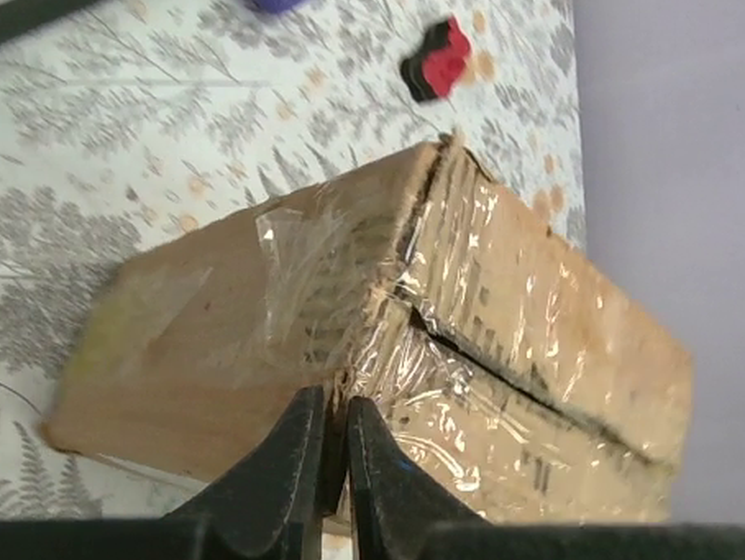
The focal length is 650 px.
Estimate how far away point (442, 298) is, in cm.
16.6
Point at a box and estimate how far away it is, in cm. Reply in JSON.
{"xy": [401, 283], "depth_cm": 15.4}
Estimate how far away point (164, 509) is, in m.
0.35
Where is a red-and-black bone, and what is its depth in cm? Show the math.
Location: (430, 71)
Endpoints: (420, 47), (458, 78)
Span in pixels = √((458 - 420)² + (78 - 47)²) = 49 px
Real span ≈ 3.9 cm
Distance = focal length × real span / span in pixels = 650 × 3.9 / 49 = 51.7 cm
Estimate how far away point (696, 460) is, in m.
0.74
